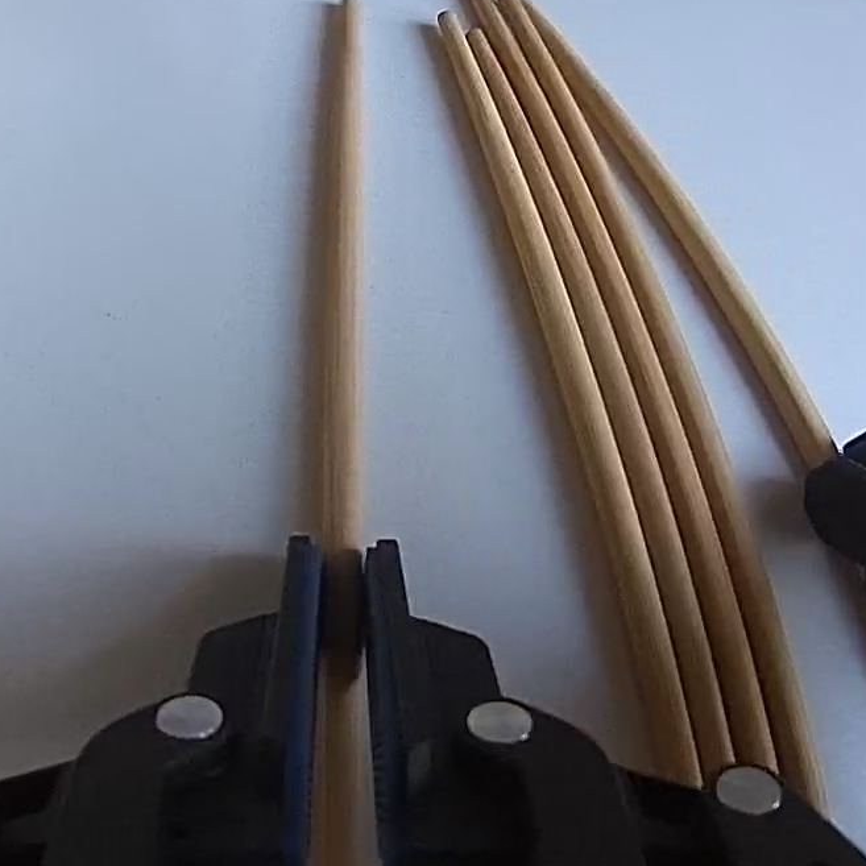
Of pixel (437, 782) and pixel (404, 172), pixel (437, 782) is higher.
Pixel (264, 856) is 52 mm above the counter.
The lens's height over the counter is 132 mm.
